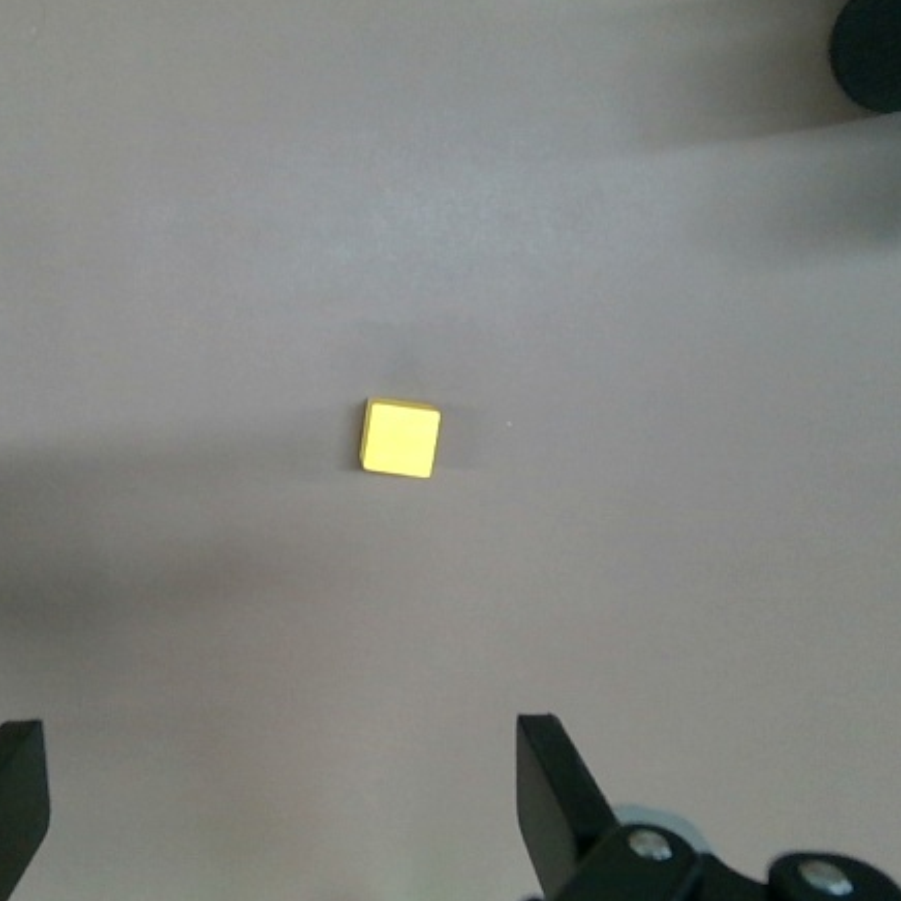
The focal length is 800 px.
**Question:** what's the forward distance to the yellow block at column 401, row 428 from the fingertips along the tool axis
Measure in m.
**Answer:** 0.423 metres

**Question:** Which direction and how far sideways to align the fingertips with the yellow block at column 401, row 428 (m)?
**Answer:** right: 0.063 metres

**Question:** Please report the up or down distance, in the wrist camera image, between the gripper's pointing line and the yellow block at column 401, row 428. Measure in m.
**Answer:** up: 0.020 metres

